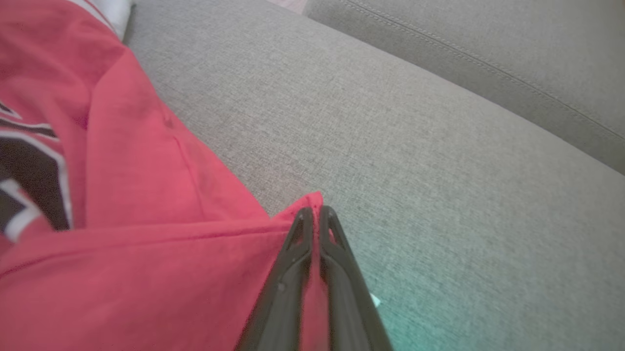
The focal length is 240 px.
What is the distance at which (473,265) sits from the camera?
12.3cm

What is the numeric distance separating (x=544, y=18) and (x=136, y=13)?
49.8cm

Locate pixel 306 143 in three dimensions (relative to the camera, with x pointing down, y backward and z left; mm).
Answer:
(-31, -142, 4)

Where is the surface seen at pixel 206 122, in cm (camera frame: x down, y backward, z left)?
(-4.2, -13.9, 6.2)

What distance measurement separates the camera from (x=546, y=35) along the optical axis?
0.302 m

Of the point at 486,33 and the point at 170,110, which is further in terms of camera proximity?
the point at 486,33

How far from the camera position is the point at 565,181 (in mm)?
168

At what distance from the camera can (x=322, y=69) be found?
0.593 feet

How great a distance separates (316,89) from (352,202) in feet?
0.290

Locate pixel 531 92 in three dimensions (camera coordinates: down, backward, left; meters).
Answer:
(-0.128, -0.287, -0.271)

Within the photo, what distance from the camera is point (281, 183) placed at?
127 mm

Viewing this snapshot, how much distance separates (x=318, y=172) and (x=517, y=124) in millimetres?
183

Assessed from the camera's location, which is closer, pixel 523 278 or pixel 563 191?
pixel 523 278

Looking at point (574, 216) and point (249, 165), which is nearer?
point (249, 165)

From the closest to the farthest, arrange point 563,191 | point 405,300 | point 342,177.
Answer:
point 405,300, point 342,177, point 563,191

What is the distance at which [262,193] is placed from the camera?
123mm

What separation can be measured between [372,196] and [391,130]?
0.054 m

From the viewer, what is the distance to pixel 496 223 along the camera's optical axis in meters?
0.137

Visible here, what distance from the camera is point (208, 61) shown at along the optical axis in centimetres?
16.5

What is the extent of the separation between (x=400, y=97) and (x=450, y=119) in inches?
1.60

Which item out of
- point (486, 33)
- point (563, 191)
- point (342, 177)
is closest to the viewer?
point (342, 177)

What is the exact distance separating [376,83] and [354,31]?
0.192 m

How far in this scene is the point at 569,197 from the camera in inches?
6.29
